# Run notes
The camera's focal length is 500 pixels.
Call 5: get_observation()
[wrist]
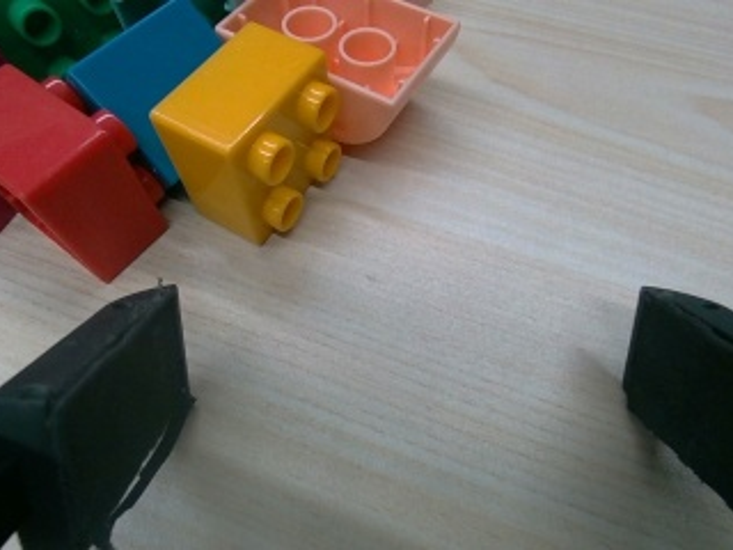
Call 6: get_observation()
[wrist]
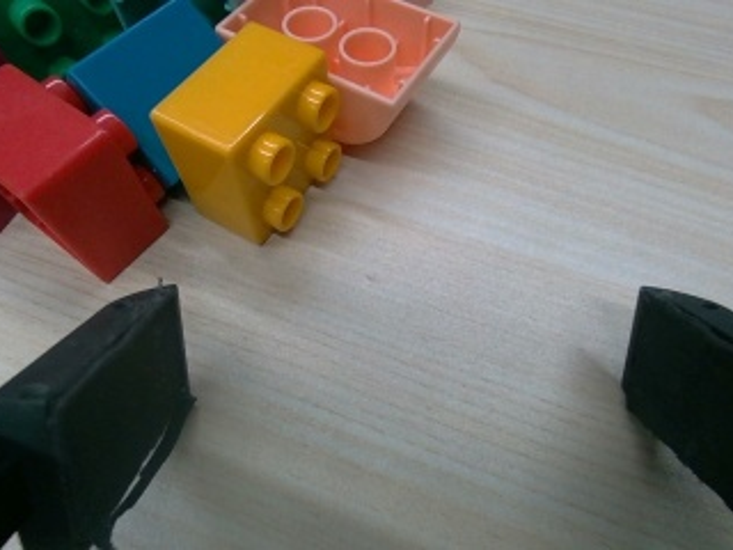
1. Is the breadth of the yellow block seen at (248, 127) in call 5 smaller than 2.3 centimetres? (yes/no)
No
